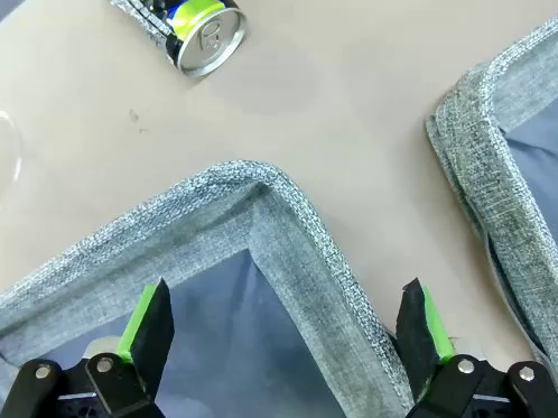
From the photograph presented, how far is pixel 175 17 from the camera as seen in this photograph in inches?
8.08

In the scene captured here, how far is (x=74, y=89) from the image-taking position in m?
0.262

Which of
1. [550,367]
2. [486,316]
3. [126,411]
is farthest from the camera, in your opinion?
[486,316]

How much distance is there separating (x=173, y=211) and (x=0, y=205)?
7.87 inches

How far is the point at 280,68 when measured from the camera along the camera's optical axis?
246mm

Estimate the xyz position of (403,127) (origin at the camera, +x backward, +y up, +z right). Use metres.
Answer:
(-0.235, 0.049, 0.076)

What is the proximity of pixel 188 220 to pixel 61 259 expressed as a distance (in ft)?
0.200

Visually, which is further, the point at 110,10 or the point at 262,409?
the point at 110,10

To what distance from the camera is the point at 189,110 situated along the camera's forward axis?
25.1 cm

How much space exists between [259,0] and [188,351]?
0.233 m

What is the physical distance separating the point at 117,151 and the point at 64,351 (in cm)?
14.4

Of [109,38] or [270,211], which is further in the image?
[109,38]

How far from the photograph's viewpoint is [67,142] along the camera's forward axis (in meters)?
0.260

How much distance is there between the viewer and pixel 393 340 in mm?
149

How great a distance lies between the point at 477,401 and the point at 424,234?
0.151 metres

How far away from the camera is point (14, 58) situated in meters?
0.272

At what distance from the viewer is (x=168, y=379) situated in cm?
23.6

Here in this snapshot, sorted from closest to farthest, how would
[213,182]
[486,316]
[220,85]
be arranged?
[213,182], [486,316], [220,85]

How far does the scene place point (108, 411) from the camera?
77mm

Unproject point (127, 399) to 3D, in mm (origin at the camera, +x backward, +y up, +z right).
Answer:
(-81, -43, -34)

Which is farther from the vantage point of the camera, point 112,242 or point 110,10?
point 110,10

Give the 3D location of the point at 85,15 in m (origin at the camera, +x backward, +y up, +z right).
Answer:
(-0.266, 0.150, -0.150)

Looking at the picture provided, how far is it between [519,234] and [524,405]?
0.373 feet
